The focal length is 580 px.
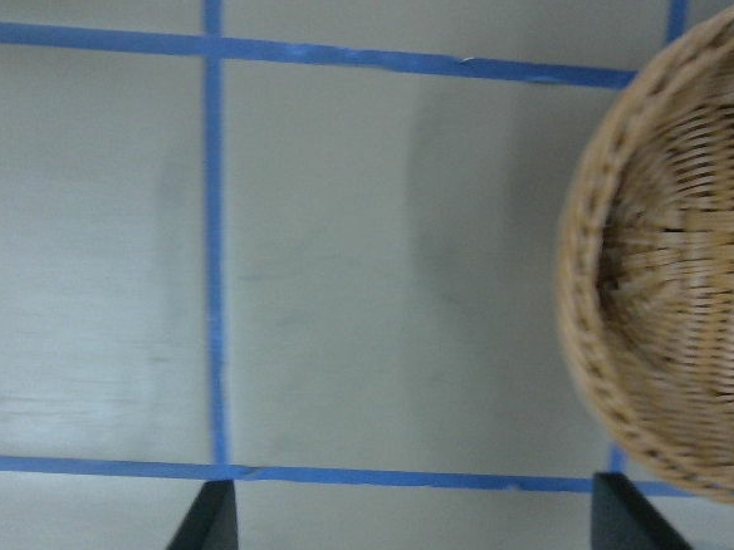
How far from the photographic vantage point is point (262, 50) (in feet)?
0.967

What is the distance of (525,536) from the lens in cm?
36.3

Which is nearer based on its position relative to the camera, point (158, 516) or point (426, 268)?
point (426, 268)

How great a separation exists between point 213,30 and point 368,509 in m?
0.283

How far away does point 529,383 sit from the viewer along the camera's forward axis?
1.116 feet

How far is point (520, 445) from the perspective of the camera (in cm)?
34.9

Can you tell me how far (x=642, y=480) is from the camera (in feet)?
1.171

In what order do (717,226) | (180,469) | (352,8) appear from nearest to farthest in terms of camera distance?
(352,8) < (717,226) < (180,469)

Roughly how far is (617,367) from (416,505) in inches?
5.71

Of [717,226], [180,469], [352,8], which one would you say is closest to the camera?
[352,8]

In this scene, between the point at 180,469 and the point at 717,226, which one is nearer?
the point at 717,226

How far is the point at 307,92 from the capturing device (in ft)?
0.984

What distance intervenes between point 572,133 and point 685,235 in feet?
0.272

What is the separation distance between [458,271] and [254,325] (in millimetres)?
117

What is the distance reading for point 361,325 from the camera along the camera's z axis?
0.329 metres

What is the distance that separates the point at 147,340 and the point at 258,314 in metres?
0.064

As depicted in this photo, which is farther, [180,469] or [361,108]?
[180,469]

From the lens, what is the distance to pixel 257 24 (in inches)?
11.50

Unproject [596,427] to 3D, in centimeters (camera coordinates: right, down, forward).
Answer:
(13.7, 9.1, 34.8)

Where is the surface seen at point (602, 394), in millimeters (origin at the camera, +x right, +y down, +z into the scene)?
(106, 54, 264)

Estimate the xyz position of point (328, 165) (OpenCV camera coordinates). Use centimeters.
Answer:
(-2.0, -5.8, 30.8)

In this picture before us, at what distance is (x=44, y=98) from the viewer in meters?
0.296

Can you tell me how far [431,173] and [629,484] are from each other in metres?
0.205
